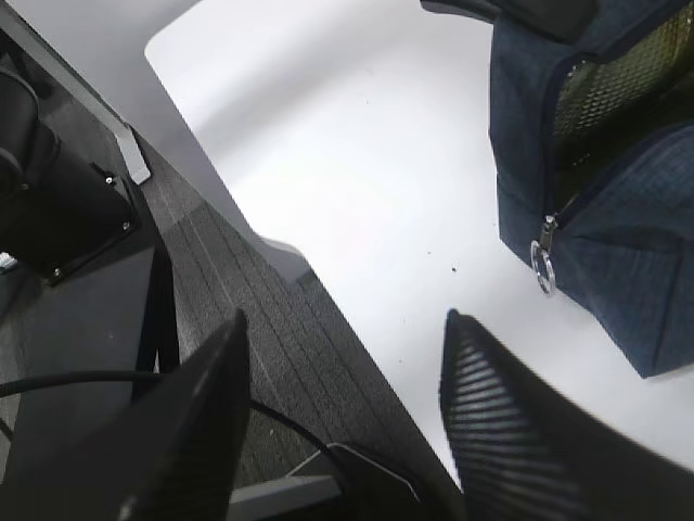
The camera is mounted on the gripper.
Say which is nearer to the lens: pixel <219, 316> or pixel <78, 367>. Pixel <78, 367> is nearer.
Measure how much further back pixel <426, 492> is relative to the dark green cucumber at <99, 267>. This image doesn't seem to have a dark green cucumber in it.
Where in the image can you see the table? <357, 164>
